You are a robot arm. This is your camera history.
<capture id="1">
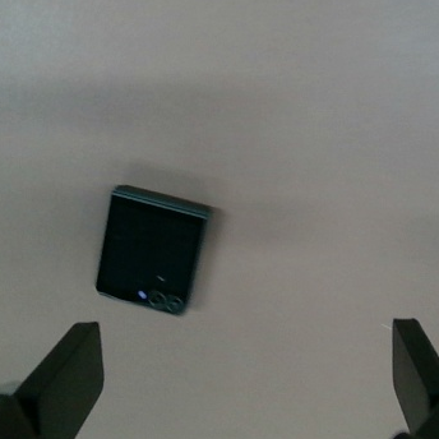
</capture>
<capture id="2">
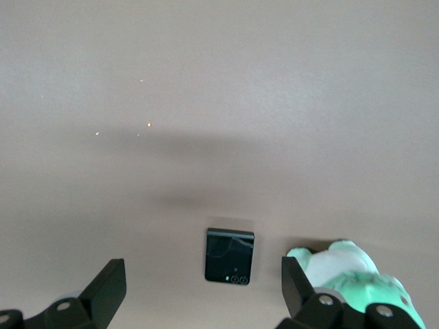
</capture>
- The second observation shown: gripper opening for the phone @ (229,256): 7.1 centimetres
